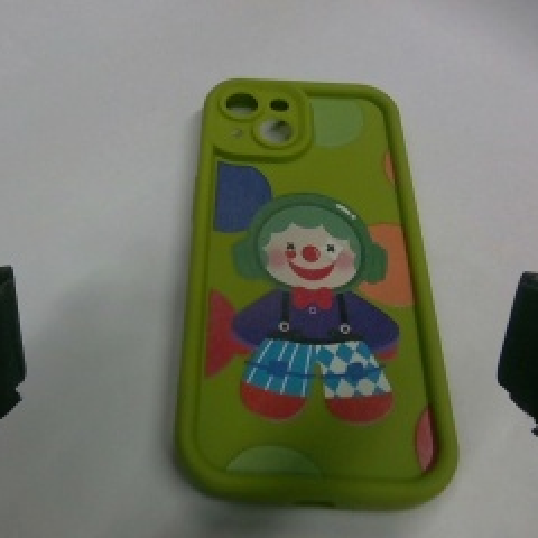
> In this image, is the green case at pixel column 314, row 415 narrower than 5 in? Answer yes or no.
yes
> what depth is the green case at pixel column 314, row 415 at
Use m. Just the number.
0.133
